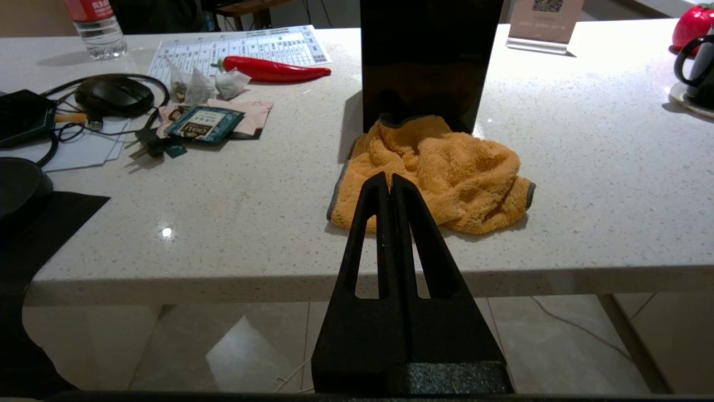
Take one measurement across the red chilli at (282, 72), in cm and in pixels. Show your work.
Physical size ≈ 16.1 cm
Opposite edges: (218, 64), (319, 78)
Size in pixels = √((319 − 218)² + (78 − 64)²) = 102 px
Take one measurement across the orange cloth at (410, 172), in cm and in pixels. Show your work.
Physical size ≈ 18.3 cm
Opposite edges: (342, 170), (527, 178)
Size in pixels = √((527 − 342)² + (178 − 170)²) = 185 px
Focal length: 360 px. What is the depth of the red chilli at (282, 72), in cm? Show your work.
Distance from the camera = focal length × physical size ÷ size in pixels = 360 × 16.1 ÷ 102 = 56.8 cm
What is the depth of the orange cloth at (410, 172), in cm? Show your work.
Distance from the camera = focal length × physical size ÷ size in pixels = 360 × 18.3 ÷ 185 = 35.6 cm
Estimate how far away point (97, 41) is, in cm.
63.6
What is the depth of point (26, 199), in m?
0.346
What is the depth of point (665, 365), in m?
0.971
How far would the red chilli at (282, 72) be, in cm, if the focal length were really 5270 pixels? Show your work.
Distance from the camera = focal length × physical size ÷ size in pixels = 5270 × 16.1 ÷ 102 = 831.8 cm
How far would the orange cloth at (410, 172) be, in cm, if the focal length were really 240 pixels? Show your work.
Distance from the camera = focal length × physical size ÷ size in pixels = 240 × 18.3 ÷ 185 = 23.7 cm
